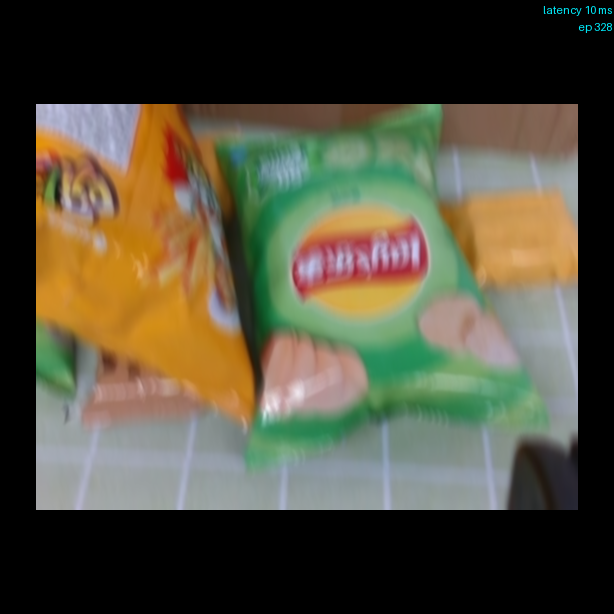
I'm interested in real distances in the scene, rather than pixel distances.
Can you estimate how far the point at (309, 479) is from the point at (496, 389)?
About 0.096 m

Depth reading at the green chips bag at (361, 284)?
About 0.345 m

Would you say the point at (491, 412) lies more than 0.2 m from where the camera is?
Yep

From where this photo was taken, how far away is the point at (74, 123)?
About 0.280 m

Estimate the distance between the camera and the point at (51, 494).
About 0.340 m

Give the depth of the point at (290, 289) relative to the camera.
About 0.348 m

